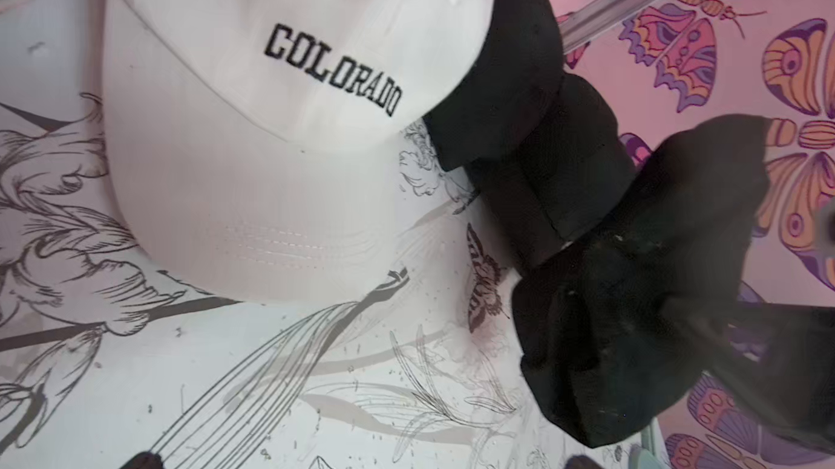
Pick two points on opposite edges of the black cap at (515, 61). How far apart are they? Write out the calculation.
Actual size: about 15.9 cm
Opposite edges: (455, 168), (549, 2)
Size in pixels = sqrt((549 - 455)^2 + (168 - 2)^2) = 191 px
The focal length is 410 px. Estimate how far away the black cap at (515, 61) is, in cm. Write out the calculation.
Depth = focal length * actual size / size in pixels = 410 * 15.9 / 191 = 34.1 cm
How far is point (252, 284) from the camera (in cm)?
18.7
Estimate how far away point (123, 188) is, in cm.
17.1
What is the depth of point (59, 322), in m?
0.154
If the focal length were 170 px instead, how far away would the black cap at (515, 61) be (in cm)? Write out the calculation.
Depth = focal length * actual size / size in pixels = 170 * 15.9 / 191 = 14.2 cm
